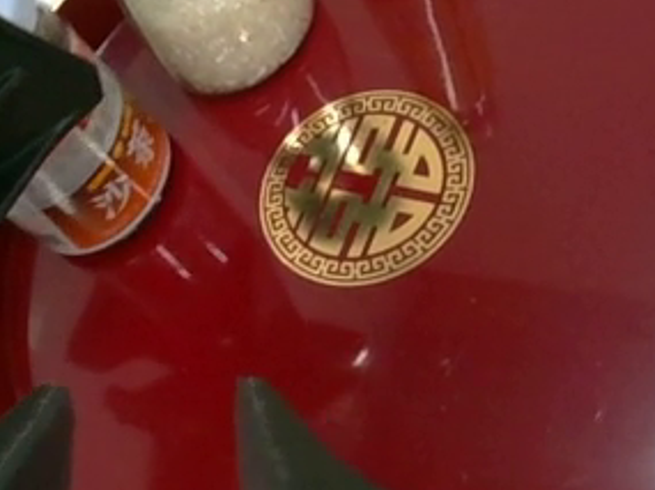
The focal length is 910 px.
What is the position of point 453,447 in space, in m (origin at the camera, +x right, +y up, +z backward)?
(0.033, -0.055, -0.249)

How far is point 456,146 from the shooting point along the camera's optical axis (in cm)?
29.1

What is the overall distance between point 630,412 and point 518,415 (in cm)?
2.7

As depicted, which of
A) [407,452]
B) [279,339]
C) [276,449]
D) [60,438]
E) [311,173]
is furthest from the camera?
[311,173]

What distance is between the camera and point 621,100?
280mm

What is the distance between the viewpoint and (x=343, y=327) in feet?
0.905

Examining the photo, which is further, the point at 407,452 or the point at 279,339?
the point at 279,339

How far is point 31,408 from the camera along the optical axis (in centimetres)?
12.2

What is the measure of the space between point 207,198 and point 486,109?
9.6 cm

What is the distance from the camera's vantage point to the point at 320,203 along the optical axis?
29.8 cm

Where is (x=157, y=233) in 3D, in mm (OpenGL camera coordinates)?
(-60, 4, -314)

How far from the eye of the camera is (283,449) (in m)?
0.108

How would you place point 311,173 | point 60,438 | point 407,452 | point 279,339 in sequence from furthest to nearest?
point 311,173
point 279,339
point 407,452
point 60,438

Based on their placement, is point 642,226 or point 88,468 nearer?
point 642,226

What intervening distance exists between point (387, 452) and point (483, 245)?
0.067 metres

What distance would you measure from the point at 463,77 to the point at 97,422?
162 mm

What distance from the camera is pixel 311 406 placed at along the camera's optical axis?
10.55 inches

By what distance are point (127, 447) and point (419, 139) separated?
13.5 centimetres

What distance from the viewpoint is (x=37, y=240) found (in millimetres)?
331

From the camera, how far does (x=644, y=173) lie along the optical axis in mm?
268

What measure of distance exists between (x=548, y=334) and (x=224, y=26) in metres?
0.142

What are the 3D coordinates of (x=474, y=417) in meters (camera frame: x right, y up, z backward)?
(0.039, -0.047, -0.251)

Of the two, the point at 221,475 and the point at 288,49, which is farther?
the point at 288,49
